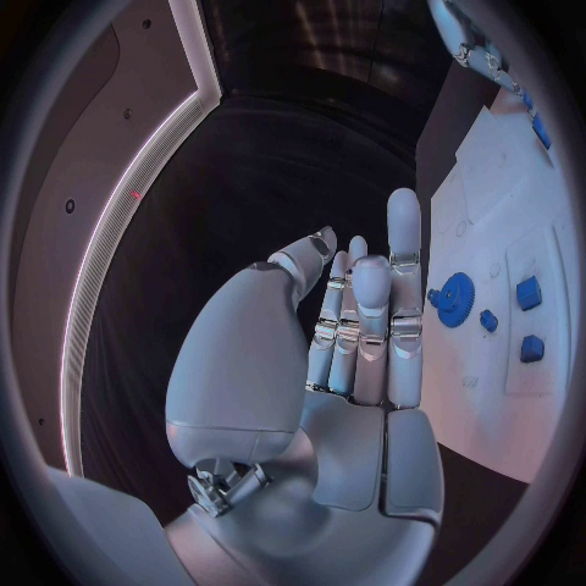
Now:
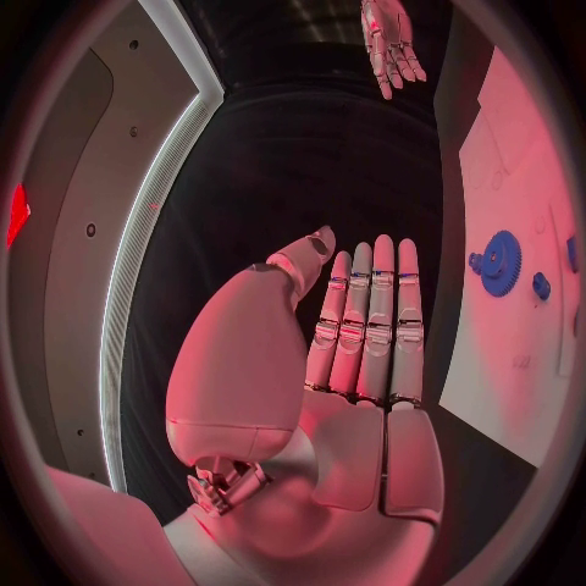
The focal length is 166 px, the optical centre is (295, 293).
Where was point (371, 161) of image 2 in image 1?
[352, 192]
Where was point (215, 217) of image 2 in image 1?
[196, 219]
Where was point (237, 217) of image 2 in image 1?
[218, 224]
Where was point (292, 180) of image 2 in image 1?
[276, 196]
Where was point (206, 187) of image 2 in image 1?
[191, 187]
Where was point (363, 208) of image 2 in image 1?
[340, 234]
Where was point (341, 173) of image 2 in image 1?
[322, 199]
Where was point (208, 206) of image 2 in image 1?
[190, 207]
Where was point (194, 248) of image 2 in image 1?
[172, 246]
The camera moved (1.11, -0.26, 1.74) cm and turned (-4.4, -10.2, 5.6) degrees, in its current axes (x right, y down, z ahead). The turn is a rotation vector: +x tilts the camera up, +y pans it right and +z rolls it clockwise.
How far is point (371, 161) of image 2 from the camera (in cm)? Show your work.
In image 1: (352, 192)
Lens distortion: too large to triangulate
Depth by eye ≈ 52.8 cm
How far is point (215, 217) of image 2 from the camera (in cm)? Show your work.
In image 1: (196, 219)
Lens distortion: too large to triangulate
Depth by eye ≈ 72.0 cm
